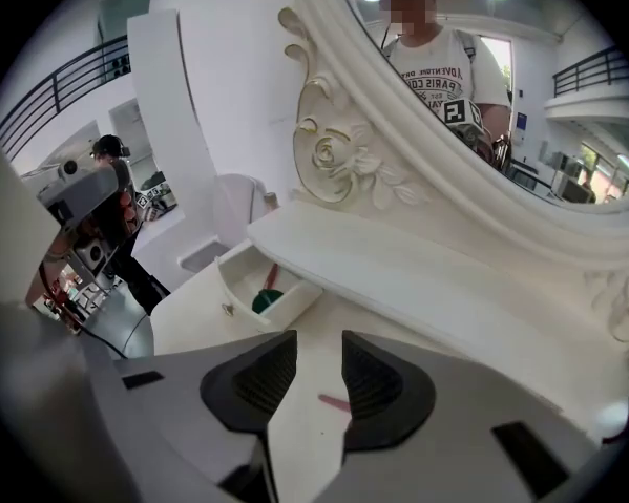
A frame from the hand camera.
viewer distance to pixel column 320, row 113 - 178mm
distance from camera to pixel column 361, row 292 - 146mm
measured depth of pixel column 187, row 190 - 675mm
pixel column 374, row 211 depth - 219mm
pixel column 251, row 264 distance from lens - 291mm
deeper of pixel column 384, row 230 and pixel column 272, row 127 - Pixel column 272, row 127
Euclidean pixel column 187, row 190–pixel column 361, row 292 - 955mm
